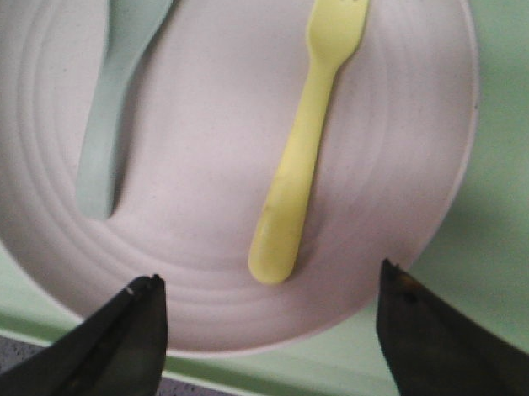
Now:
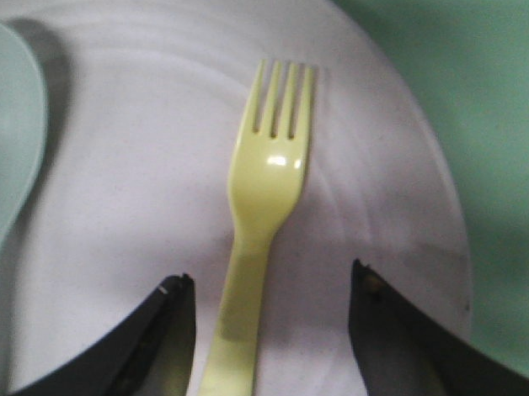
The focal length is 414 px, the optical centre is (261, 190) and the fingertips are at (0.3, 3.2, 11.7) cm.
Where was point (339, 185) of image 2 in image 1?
[387, 41]
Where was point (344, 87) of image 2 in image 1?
out of view
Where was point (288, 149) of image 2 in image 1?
[350, 7]
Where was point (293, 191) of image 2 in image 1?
[354, 40]
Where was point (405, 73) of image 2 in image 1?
out of view
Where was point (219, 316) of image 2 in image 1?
[293, 125]
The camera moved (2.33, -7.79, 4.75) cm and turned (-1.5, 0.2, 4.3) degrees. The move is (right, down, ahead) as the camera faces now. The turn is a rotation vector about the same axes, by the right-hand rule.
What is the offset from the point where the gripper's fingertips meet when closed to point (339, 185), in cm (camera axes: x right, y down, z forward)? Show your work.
Match in image 1: (387, 41)
Lens distortion: small
With the camera's turn undone = (387, 41) rotated by (1.5, -0.2, -4.3) degrees = (375, 20)
Parallax in y = 20 - 185 = -165 px
Pixels from centre = 20 - 190 = -170 px
Depth = (focal length × move down - pixels from centre × move ahead) / parallax = (414 × (-7.79) - (-170) × 4.75) / (-165) = (-3225.06 - (-807.5)) / (-165) = -2417.56 / (-165) = 14.7 cm
Right of the camera = (x - centre x) × depth / focal length = (339 - 261) × 14.7 / 414 = 2.8 cm
Down from the camera = (y - centre y) × depth / focal length = (185 - 190) × 14.7 / 414 = -0.2 cm
From the fingertips = (right, down, depth) - fingertips = (2.8, -0.2, 14.7) - (0.3, 3.2, 11.7) = (2.5, -3.4, 3.0) cm
Would closing now pinch that exact spot? no
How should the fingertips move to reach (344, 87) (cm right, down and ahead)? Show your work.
Match in image 1: out of view, so can't triangulate
Depth by eye ≈ 14.1 cm
Right of the camera = (x - centre x) × depth / focal length = (344 - 261) × 14.1 / 414 = 2.8 cm
Down from the camera = (y - centre y) × depth / focal length = (87 - 190) × 14.1 / 414 = -3.5 cm
From the fingertips = (right, down, depth) - fingertips = (2.8, -3.5, 14.1) - (0.3, 3.2, 11.7) = (2.5, -6.7, 2.4) cm
Would closing now pinch that exact spot? no
